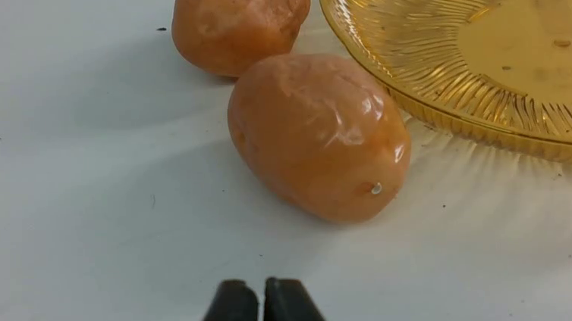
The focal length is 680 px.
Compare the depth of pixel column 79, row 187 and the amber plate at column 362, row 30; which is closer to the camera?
pixel column 79, row 187

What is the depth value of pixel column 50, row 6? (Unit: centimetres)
44.1 cm

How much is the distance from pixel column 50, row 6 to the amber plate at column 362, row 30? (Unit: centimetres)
21.1 cm

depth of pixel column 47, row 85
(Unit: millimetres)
375 mm

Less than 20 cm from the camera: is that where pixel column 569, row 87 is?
no

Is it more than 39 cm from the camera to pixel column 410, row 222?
no

